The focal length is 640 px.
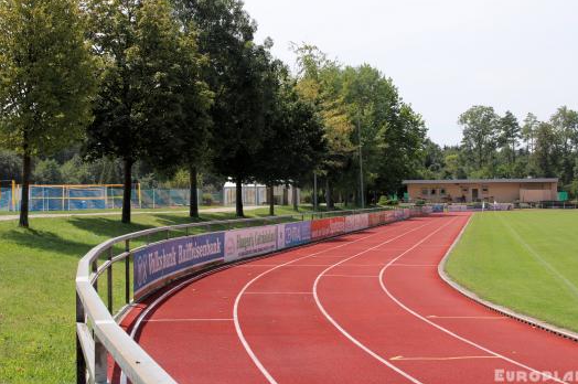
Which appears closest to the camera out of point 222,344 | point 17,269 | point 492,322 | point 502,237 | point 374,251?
point 222,344

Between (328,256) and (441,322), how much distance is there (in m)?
15.0

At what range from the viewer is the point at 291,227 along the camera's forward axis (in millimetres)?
32855

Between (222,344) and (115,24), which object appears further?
(115,24)

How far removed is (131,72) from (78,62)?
21.1ft

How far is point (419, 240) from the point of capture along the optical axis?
1576 inches

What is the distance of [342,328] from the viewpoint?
12.9m

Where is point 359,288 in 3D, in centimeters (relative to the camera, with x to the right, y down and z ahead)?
(204, 281, 1886)

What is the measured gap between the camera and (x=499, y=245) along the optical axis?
34014 mm

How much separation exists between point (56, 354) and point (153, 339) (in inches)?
97.4

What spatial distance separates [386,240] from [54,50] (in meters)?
22.6

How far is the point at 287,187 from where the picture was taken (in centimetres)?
5710

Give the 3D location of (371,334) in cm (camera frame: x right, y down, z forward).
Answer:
(156, 271, 1229)

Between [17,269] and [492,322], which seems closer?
[492,322]

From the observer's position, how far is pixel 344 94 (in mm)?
74024

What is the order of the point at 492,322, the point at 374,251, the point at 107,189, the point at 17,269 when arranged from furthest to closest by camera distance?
the point at 107,189 > the point at 374,251 > the point at 17,269 > the point at 492,322

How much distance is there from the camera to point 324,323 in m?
13.4

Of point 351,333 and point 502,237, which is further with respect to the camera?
point 502,237

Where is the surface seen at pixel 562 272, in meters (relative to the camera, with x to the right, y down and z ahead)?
(9.45, 2.77, 22.53)

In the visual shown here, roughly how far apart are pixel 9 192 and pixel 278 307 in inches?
1340

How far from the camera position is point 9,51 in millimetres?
24374

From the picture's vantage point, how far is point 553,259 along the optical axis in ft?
87.2

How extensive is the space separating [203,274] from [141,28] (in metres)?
16.3
